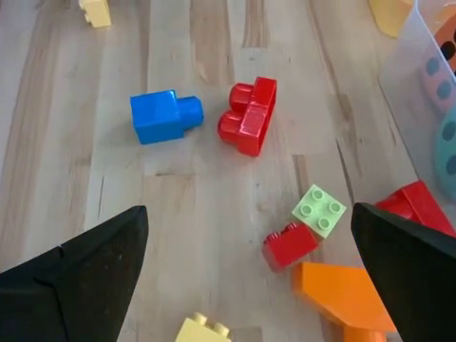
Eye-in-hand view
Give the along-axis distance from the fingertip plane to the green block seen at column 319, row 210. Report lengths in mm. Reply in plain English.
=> 115mm forward.
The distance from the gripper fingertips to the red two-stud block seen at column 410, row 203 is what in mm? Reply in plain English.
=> About 176mm from the red two-stud block seen at column 410, row 203.
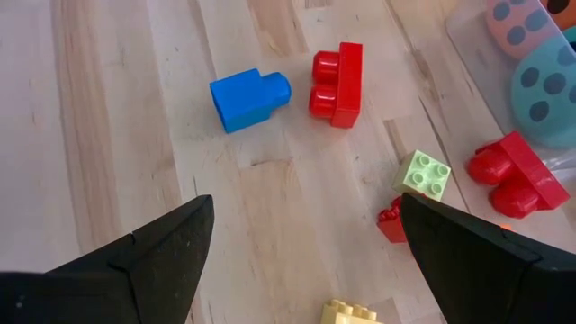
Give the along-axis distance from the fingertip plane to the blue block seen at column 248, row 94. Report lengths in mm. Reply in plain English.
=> 122mm forward.
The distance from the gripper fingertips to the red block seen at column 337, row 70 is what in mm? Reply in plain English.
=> About 159mm from the red block seen at column 337, row 70.
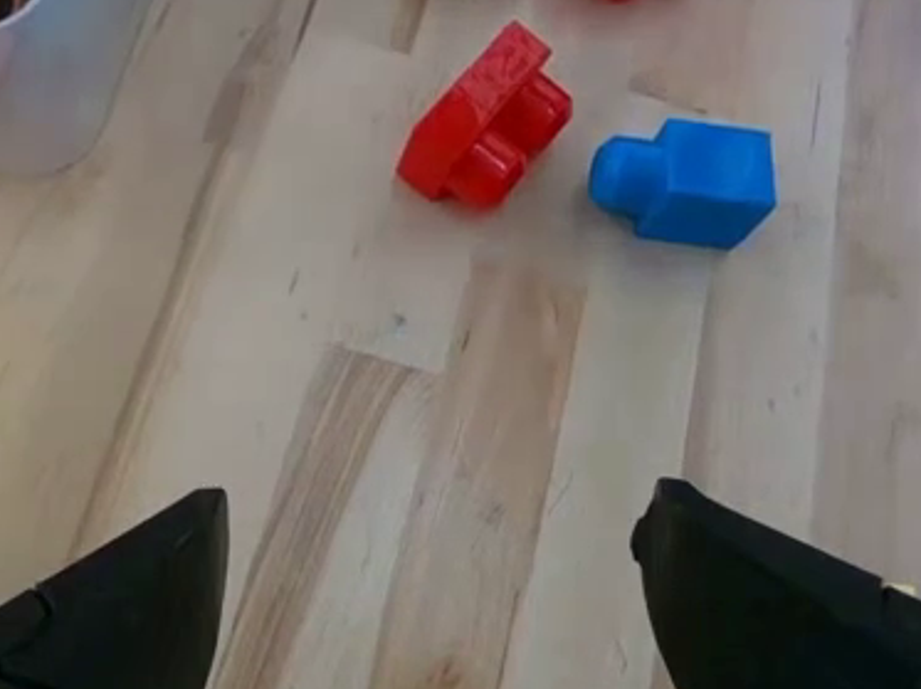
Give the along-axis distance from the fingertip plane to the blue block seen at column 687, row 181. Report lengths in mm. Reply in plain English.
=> 183mm forward.
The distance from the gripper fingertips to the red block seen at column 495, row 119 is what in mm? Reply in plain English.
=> About 213mm from the red block seen at column 495, row 119.
